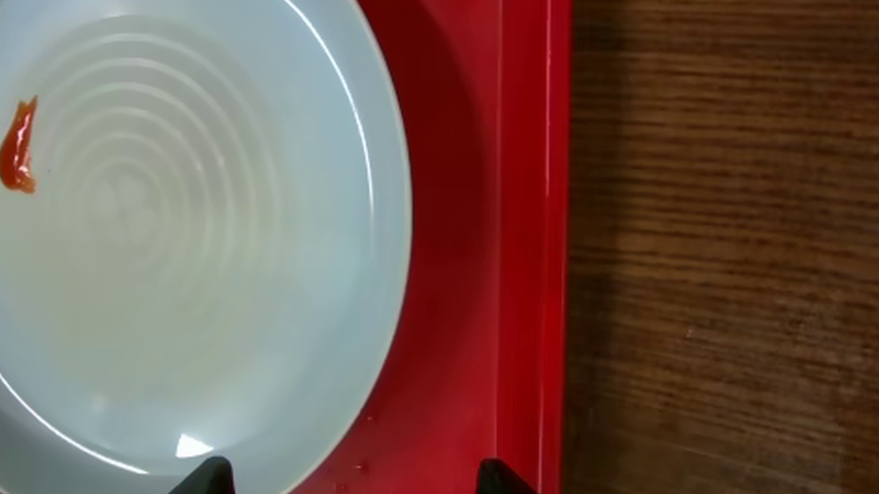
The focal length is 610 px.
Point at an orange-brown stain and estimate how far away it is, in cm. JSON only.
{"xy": [15, 144], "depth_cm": 19.3}
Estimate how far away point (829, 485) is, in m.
0.131
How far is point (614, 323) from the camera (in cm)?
14.2
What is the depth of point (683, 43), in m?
0.132
